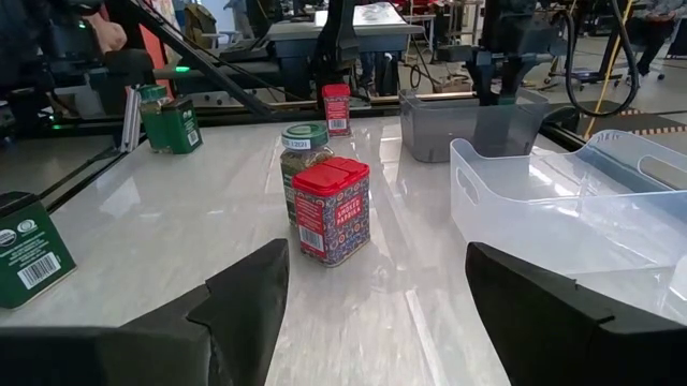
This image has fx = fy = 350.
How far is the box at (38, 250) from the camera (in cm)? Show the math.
True span ≈ 8.2 cm
Opposite edges: (38, 197), (38, 294)
Span in pixels = 294 - 197 = 97 px
Depth = focal length * true span / span in pixels = 350 * 8.2 / 97 = 29.6 cm
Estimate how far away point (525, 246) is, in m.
0.289
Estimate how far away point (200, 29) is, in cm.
317.0
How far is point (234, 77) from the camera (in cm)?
86.8
